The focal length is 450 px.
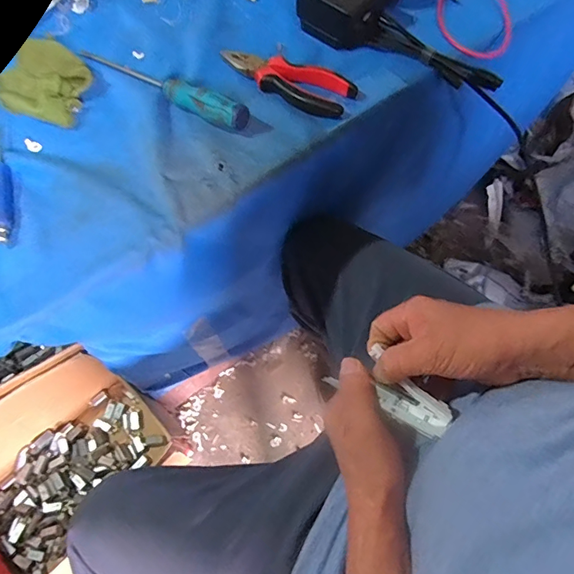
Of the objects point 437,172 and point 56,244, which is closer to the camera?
point 56,244

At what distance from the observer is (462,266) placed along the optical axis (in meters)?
1.062

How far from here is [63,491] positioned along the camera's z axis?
878mm

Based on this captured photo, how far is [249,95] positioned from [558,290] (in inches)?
33.57

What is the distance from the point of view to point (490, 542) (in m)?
0.251

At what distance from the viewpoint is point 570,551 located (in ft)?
0.709

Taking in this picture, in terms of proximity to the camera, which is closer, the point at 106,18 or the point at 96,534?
the point at 96,534

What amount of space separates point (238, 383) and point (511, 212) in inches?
28.77

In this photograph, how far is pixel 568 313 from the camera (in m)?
0.306

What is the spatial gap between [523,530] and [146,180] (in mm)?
404

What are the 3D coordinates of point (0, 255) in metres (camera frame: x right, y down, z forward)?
(-0.259, -0.029, 0.404)

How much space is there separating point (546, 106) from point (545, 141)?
3.25 inches

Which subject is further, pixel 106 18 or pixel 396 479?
pixel 106 18

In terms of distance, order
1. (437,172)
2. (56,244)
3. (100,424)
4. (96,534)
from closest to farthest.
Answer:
(56,244), (96,534), (437,172), (100,424)

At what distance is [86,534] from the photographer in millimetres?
468

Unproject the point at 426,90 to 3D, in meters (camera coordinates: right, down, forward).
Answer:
(0.159, -0.225, 0.510)

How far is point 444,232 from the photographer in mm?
1095

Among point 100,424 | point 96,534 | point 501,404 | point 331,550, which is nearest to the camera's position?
point 501,404

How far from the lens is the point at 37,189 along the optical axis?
0.435 m

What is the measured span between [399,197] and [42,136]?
1.492 feet

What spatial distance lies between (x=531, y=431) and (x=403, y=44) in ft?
1.407

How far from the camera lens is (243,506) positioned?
16.35 inches

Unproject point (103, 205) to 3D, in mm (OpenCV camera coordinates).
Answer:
(-176, -78, 426)
